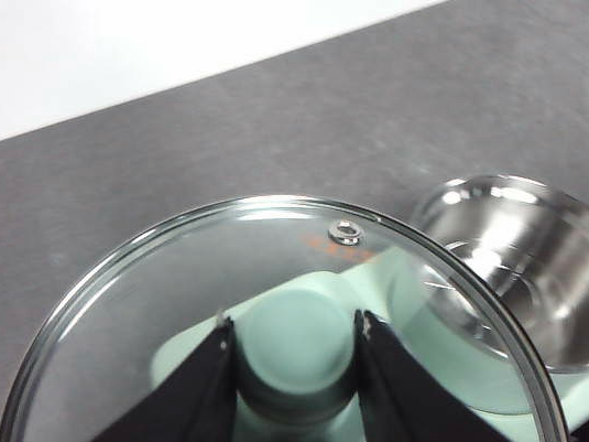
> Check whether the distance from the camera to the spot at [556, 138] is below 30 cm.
no
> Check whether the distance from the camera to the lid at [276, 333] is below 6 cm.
no
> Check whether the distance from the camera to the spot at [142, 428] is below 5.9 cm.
no
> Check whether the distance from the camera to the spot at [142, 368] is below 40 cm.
yes
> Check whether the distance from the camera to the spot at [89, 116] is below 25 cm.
no
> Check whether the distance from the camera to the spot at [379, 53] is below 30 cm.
no
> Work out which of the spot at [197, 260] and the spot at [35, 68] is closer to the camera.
spot at [197, 260]
